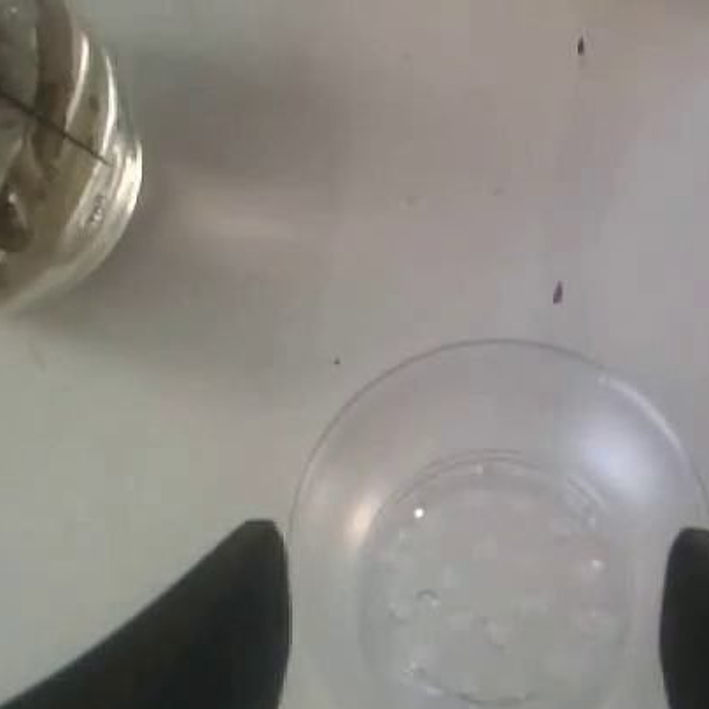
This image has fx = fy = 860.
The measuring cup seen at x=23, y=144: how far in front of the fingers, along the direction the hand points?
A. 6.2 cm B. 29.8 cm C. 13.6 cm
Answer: A.
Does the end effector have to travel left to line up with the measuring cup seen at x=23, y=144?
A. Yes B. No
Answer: A.
